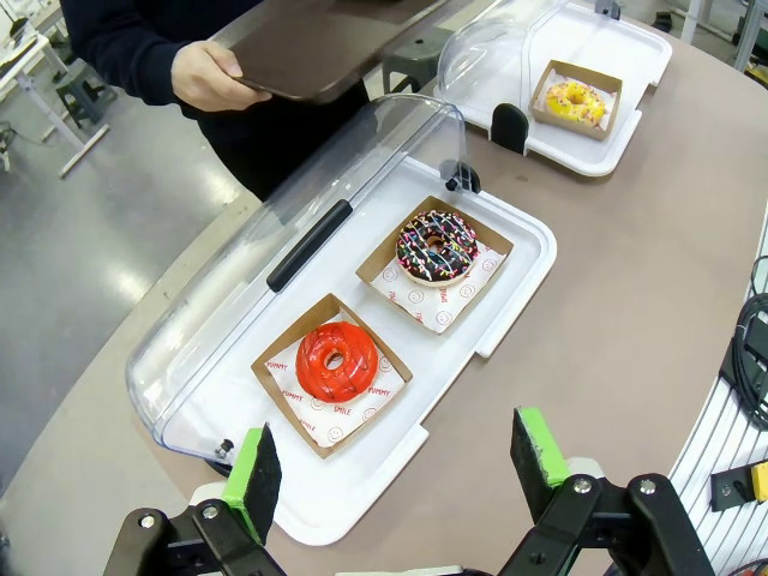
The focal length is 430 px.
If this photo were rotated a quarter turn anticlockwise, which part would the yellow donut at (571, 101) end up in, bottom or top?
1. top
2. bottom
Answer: 1
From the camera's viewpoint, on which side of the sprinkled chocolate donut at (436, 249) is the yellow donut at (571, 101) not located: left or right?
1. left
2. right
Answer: 1
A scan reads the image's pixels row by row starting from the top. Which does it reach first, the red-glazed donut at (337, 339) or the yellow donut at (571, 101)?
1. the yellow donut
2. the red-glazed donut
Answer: 1
